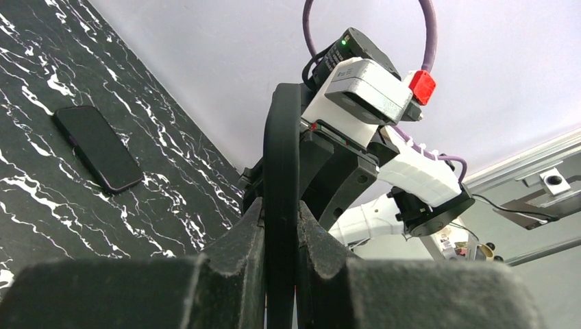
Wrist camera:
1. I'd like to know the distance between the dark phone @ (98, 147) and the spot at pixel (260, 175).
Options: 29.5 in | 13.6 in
13.6 in
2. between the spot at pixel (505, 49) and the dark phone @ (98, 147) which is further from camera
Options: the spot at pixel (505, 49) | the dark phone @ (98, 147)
the spot at pixel (505, 49)
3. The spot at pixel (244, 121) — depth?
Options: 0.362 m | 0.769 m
0.769 m
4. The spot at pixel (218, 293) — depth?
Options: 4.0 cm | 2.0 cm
4.0 cm
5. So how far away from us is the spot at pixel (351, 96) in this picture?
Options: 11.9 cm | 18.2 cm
18.2 cm
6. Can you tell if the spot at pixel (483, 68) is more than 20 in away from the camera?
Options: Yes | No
Yes
